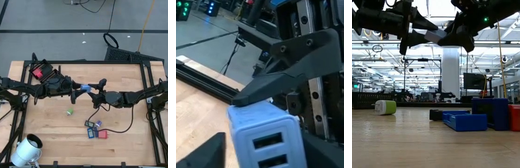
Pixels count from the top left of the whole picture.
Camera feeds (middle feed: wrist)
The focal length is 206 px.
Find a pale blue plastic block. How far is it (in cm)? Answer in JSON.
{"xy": [270, 157], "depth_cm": 8.2}
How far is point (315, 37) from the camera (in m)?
0.14
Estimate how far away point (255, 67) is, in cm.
347.5
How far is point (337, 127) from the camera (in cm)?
16.9
